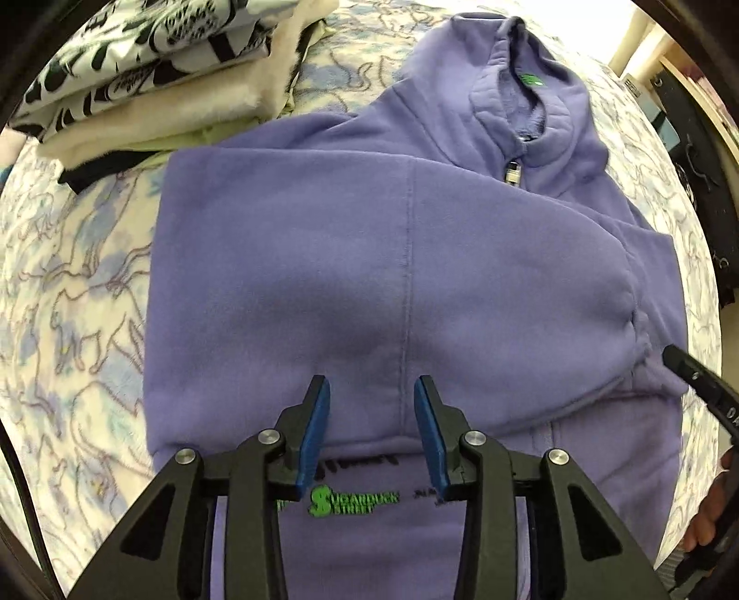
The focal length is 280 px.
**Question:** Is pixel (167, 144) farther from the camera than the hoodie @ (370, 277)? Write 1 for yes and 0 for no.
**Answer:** 1

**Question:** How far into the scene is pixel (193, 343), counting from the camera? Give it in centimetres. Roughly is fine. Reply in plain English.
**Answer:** Measured from the camera, pixel (193, 343) is 12 centimetres away.

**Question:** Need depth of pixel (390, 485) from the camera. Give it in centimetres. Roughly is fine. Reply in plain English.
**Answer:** The z-distance from the camera to pixel (390, 485) is 12 centimetres.

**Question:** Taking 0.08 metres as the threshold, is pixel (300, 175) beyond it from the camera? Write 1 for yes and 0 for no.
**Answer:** 1

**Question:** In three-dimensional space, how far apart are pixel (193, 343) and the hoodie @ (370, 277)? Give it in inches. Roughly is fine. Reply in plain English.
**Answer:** The direct distance between pixel (193, 343) and the hoodie @ (370, 277) works out to 4 inches.

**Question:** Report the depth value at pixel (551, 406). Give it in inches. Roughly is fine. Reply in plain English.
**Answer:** Pixel (551, 406) appears at a camera distance of 5 inches.

